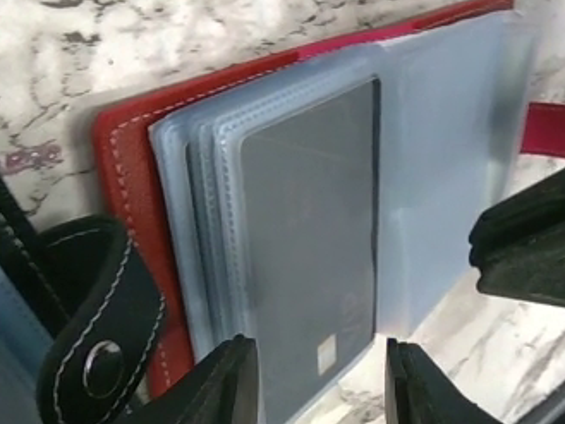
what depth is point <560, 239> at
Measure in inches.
6 in or so.
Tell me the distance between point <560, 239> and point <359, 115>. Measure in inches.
Somewhere around 2 in.
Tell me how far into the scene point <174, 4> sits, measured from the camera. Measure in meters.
It's about 0.14 m away.
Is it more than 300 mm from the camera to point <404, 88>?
no
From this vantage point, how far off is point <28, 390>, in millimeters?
135 mm, roughly.
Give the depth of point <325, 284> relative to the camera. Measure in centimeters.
It's about 18 cm away.
